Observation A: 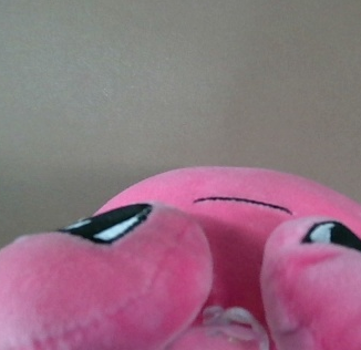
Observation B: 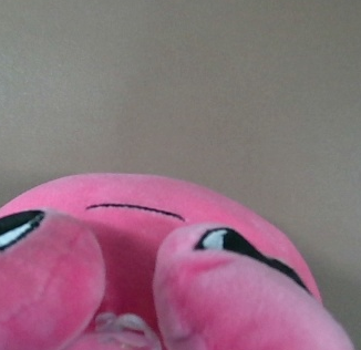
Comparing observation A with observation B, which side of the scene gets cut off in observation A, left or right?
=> right
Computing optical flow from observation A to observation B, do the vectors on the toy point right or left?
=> left
